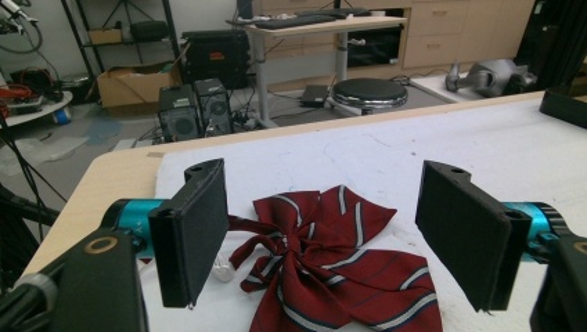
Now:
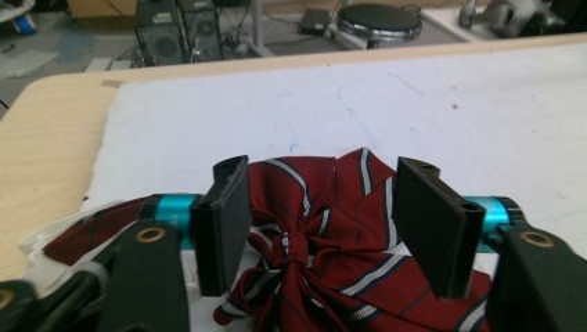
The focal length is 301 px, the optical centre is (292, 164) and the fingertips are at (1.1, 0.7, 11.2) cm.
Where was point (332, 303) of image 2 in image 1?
[316, 274]
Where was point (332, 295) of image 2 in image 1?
[316, 269]
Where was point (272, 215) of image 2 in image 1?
[276, 225]
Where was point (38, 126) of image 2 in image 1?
[104, 187]
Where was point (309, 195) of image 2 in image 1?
[301, 215]
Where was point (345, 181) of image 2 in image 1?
[327, 206]
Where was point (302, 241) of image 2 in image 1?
[295, 240]
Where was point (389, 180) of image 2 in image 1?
[358, 205]
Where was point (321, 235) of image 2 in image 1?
[311, 239]
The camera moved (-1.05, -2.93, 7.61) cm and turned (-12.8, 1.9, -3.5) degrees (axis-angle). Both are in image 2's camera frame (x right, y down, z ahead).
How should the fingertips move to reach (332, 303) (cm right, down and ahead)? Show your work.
Same point in image 1: (316, 274)
Lens distortion: small
With the camera's turn undone = (316, 274) rotated by (12.8, -1.9, 3.5) degrees = (301, 203)
Shift in y = 203 − 303 = -100 px
Pixels from centre = 203 − 164 = 39 px
Depth = (focal length × move down − pixels from centre × move ahead) ÷ shift = (301 × (-2.93) − 39 × 7.61) ÷ (-100) = (-881.93 − 296.79) ÷ (-100) = -1178.72 ÷ (-100) = 11.8 cm
Right of the camera = (x − centre x) × depth ÷ focal length = (332 − 292) × 11.8 ÷ 301 = 1.6 cm
Down from the camera = (y − centre y) × depth ÷ focal length = (303 − 164) × 11.8 ÷ 301 = 5.4 cm
Offset = (right, down, depth) − fingertips = (1.6, 5.4, 11.8) − (1.1, 0.7, 11.2) = (0.5, 4.7, 0.6) cm
If I closed now, would that point be between the fingertips? no
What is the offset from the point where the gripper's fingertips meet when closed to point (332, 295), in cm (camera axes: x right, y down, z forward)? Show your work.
Same point in image 1: (316, 269)
Lens distortion: small
With the camera's turn undone = (316, 269) rotated by (12.8, -1.9, 3.5) degrees = (301, 199)
Shift in y = 199 − 295 = -96 px
Pixels from centre = 199 − 164 = 35 px
Depth = (focal length × move down − pixels from centre × move ahead) ÷ shift = (301 × (-2.93) − 35 × 7.61) ÷ (-96) = (-881.93 − 266.35) ÷ (-96) = -1148.28 ÷ (-96) = 12.0 cm
Right of the camera = (x − centre x) × depth ÷ focal length = (332 − 292) × 12.0 ÷ 301 = 1.6 cm
Down from the camera = (y − centre y) × depth ÷ focal length = (295 − 164) × 12.0 ÷ 301 = 5.2 cm
Offset = (right, down, depth) − fingertips = (1.6, 5.2, 12.0) − (1.1, 0.7, 11.2) = (0.5, 4.5, 0.8) cm
If I closed now, would that point be between the fingertips? no
